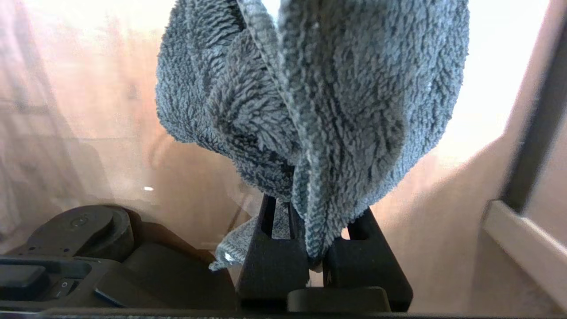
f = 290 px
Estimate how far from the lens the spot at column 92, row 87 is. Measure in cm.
43.6
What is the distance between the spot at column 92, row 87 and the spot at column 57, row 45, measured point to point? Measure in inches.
2.7
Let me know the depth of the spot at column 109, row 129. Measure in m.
0.463
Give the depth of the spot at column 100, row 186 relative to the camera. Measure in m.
0.504
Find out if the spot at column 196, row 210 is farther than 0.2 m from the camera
yes
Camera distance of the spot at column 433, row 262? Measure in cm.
57.0
